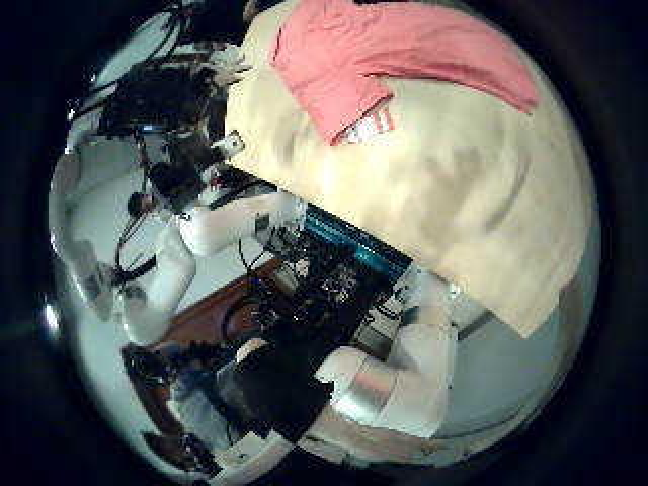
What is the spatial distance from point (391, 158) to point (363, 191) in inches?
3.26

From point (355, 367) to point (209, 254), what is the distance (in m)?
0.331

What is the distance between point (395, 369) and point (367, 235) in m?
0.298

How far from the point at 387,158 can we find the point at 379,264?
25.7 centimetres

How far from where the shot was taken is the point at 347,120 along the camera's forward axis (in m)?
0.233

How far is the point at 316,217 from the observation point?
45.4cm

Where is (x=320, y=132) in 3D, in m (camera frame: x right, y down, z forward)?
(0.003, -0.219, 0.275)

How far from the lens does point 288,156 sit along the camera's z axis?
14.45 inches

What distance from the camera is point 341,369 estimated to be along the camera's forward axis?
14.1cm

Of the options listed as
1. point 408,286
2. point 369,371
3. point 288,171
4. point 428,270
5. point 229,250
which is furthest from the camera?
point 229,250

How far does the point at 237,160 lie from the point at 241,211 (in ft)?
1.108

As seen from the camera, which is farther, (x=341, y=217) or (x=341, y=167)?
(x=341, y=217)

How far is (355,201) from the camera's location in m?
0.310

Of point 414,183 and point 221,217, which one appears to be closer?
point 414,183

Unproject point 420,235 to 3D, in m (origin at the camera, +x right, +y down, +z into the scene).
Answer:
(0.189, -0.006, 0.254)

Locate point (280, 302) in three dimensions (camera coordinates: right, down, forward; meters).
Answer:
(-0.068, 0.112, 0.251)

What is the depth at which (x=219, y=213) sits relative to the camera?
0.960 ft

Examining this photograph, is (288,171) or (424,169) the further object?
(288,171)

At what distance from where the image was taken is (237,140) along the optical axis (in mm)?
197

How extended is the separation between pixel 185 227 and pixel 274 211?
0.217 meters

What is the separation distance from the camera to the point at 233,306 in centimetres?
56.5

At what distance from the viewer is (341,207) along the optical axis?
13.23 inches

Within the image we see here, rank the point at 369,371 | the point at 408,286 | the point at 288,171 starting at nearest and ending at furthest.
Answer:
the point at 369,371
the point at 408,286
the point at 288,171
